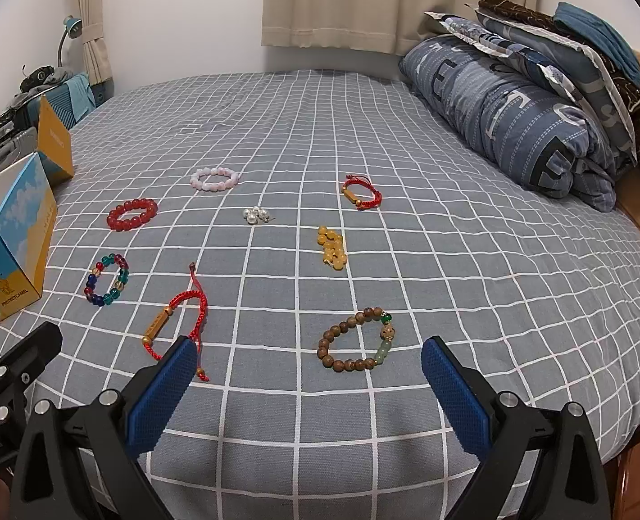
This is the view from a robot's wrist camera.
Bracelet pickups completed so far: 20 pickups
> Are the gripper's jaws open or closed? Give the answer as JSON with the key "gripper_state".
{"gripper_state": "open"}
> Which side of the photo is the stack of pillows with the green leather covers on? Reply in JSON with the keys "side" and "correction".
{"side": "right", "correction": "The pillow covers are not green leather; they are patterned fabric, mostly blue and grey."}
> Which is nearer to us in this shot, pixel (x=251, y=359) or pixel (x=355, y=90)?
Pixel (x=251, y=359)
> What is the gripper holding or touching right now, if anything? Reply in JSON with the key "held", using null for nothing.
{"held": null}
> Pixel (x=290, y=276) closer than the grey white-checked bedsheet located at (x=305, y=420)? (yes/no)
No
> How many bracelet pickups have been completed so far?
So far, 20 pickups have been completed.
